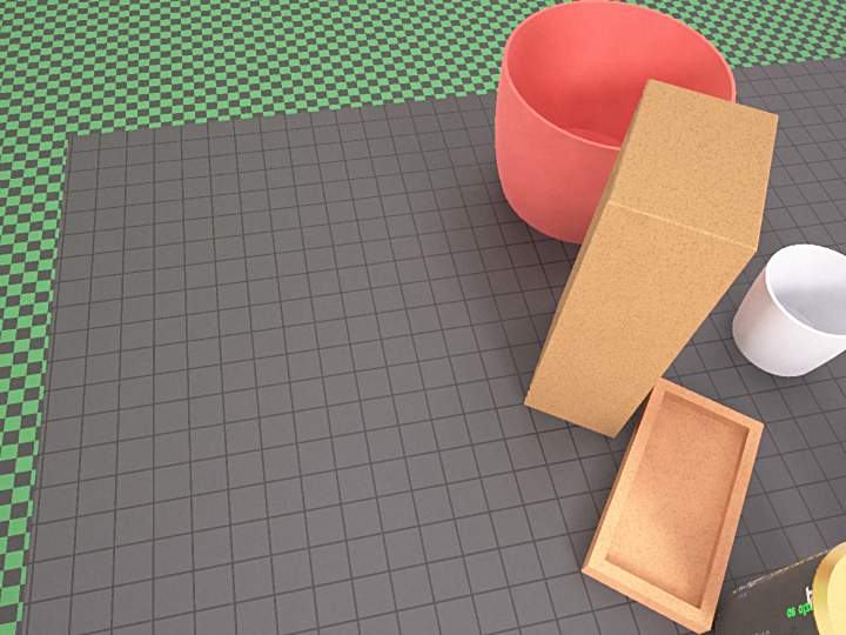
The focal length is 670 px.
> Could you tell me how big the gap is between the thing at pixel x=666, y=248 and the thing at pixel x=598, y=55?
46 millimeters.
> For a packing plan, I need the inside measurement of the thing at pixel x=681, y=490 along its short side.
57 millimeters.
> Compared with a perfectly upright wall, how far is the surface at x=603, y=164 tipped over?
0 deg.
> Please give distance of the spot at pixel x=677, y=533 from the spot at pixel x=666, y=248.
201 millimeters.
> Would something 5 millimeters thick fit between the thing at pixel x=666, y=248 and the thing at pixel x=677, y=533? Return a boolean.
True
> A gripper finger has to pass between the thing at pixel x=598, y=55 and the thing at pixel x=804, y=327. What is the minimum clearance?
78 millimeters.
